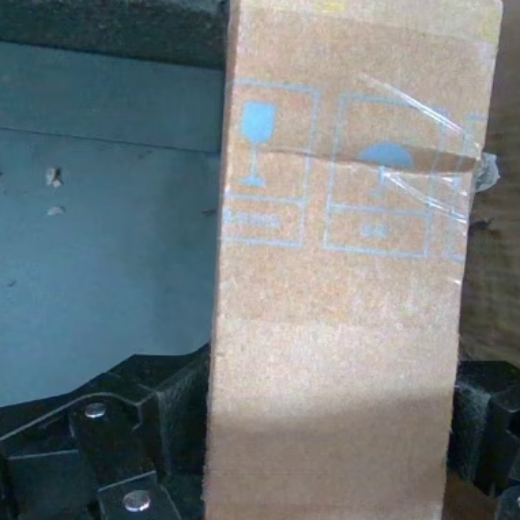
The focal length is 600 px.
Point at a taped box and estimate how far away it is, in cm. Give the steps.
Location: (304, 502)
Opposite edges: (218, 276), (461, 290)
Size in pixels = √((461 - 218)² + (290 - 276)²) = 243 px
True size ≈ 5.0 cm
Distance = focal length × true size / size in pixels = 600 × 5.0 / 243 = 12.3 cm
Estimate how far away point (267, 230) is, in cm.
11.7
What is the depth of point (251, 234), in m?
0.117
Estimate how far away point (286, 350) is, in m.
0.121
